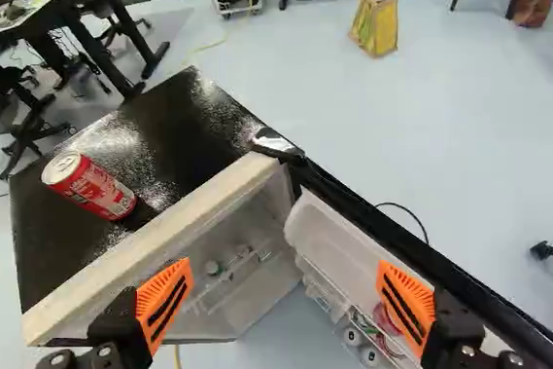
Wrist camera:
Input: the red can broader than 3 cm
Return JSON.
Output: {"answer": true}
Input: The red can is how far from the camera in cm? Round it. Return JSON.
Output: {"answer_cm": 31}
